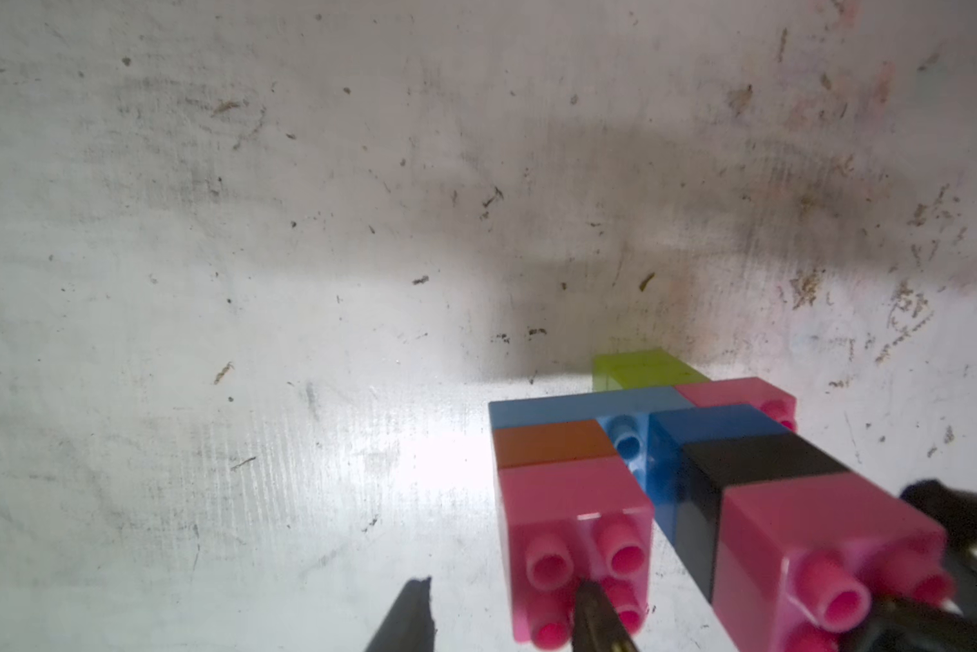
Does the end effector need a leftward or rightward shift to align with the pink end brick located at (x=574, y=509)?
right
